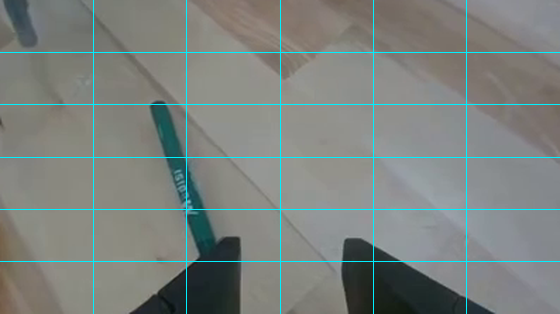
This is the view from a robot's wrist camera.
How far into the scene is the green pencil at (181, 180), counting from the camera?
19.7 cm
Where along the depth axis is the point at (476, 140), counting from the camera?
18.5 cm
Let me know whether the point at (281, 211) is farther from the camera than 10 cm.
yes
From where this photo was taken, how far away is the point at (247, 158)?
19.9 cm
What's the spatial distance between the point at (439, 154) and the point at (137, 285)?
13.2 cm
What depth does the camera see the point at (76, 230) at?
19.8 cm
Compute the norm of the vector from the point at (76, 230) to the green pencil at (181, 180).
5.3 cm
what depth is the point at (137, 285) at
18.1 cm
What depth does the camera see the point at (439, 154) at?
18.5 cm
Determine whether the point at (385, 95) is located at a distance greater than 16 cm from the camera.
yes
